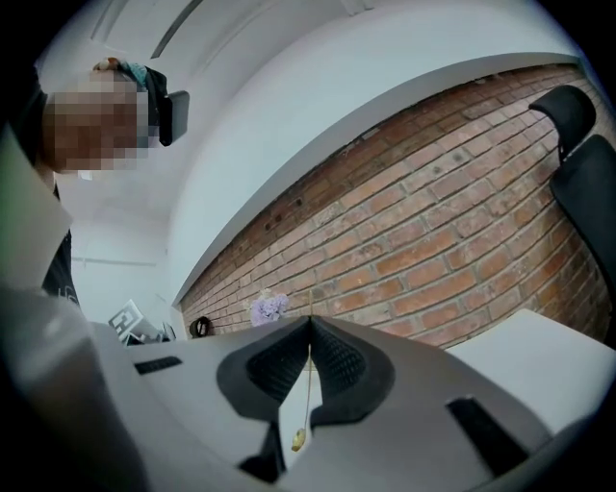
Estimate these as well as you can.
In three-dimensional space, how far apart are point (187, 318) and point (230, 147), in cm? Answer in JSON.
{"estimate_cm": 214.5}
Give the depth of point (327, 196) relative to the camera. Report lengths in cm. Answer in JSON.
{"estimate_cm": 50.0}
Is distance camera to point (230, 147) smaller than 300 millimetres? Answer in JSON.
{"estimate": false}
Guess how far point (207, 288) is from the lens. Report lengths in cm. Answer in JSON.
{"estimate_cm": 104.1}
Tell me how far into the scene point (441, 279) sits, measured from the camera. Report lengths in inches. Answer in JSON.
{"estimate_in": 11.5}
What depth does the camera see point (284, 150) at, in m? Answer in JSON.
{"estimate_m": 0.441}
